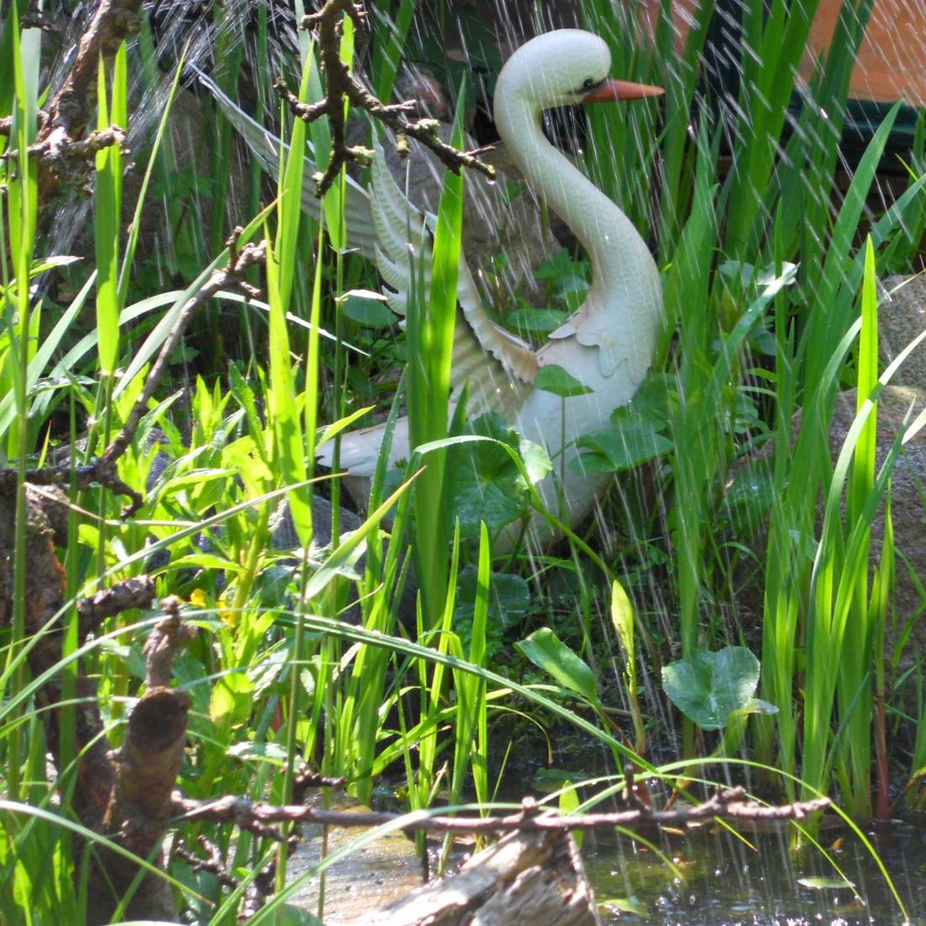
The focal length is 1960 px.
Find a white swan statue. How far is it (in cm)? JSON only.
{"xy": [487, 346], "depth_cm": 181.1}
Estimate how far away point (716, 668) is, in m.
1.527
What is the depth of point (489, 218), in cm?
238.1
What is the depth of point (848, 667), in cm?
148.1
